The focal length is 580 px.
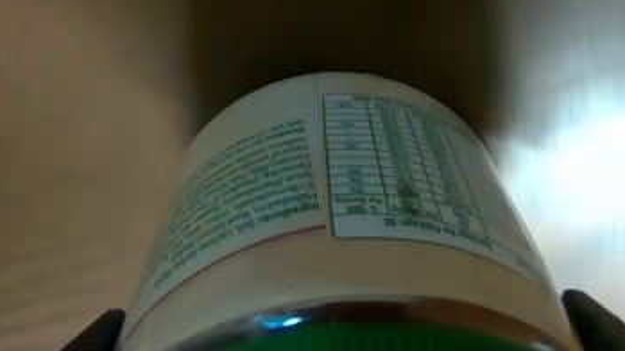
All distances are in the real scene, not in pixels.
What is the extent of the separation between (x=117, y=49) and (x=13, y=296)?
99mm

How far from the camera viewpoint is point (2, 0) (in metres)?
0.119

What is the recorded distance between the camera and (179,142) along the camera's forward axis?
0.434 feet

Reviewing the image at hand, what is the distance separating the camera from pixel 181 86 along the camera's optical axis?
0.406 feet

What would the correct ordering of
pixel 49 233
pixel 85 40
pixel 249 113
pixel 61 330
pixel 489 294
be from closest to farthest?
1. pixel 489 294
2. pixel 249 113
3. pixel 85 40
4. pixel 49 233
5. pixel 61 330

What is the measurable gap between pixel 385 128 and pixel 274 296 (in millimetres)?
35

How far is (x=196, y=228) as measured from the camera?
0.079 m

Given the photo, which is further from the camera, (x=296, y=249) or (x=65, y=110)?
(x=65, y=110)

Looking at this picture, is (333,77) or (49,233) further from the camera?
(49,233)

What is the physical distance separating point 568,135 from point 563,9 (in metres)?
0.026

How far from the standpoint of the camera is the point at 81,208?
15.1cm

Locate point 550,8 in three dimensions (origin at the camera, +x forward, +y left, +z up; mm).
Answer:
(99, -42, 29)

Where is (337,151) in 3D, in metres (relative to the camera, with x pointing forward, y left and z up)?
(0.080, -0.004, 0.003)

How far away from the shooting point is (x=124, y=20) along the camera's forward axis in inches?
4.60

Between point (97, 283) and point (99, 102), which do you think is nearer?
point (99, 102)

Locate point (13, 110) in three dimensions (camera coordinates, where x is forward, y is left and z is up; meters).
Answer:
(0.136, 0.069, 0.015)

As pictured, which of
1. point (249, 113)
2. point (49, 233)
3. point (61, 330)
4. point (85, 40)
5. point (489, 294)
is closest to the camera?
point (489, 294)

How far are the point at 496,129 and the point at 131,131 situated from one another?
0.080 meters

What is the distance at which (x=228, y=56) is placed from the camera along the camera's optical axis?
0.117 m

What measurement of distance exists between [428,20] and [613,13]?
32mm

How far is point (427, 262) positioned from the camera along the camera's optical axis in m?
0.064

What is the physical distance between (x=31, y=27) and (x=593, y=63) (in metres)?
0.112

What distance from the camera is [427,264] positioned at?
64mm
